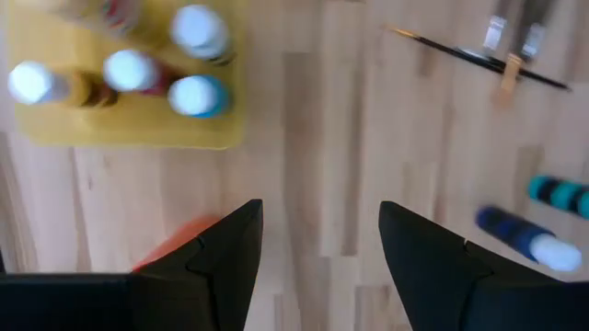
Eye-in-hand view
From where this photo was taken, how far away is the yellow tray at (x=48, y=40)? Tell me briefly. The yellow tray at (x=48, y=40) sits about 11.5 inches away.
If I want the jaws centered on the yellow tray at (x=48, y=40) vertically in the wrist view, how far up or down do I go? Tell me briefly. Just 2.9 inches up.
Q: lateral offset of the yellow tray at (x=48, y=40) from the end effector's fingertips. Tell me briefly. 10.1 inches to the left to line up with the yellow tray at (x=48, y=40).
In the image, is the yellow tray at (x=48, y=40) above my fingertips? Yes.
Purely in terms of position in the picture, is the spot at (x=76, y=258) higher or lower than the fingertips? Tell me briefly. The spot at (x=76, y=258) is lower in the picture.
